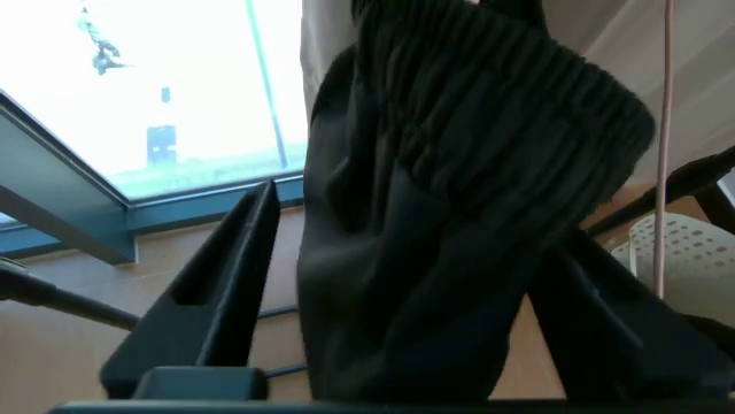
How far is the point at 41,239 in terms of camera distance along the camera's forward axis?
1093 millimetres

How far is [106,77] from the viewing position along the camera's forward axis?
74.2cm

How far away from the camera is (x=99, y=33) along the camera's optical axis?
25.80 inches

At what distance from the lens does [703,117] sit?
92.2 cm

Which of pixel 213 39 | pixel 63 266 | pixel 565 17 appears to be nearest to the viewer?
pixel 565 17

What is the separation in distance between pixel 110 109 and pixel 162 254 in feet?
1.61

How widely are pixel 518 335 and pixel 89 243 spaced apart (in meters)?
1.24

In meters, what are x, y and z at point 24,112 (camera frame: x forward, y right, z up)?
(0.763, -0.704, 0.196)

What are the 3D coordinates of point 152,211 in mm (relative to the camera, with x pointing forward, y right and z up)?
(1177, -676, -12)

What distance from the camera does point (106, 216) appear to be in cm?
104.3

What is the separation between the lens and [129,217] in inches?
45.60

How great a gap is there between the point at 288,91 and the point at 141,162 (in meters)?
0.46

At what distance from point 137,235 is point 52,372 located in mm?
415

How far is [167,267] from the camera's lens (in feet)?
3.70

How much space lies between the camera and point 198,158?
1.07 meters

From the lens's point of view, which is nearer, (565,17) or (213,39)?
(565,17)

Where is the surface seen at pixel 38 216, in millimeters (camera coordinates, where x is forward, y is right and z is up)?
(798, -707, -21)

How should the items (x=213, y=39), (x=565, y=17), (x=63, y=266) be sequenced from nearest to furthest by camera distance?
(x=565, y=17)
(x=213, y=39)
(x=63, y=266)

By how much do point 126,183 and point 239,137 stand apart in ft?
1.21

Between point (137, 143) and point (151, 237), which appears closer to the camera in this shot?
point (137, 143)

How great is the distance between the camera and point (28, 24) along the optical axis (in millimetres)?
610

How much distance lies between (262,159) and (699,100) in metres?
1.12

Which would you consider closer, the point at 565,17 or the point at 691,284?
the point at 565,17
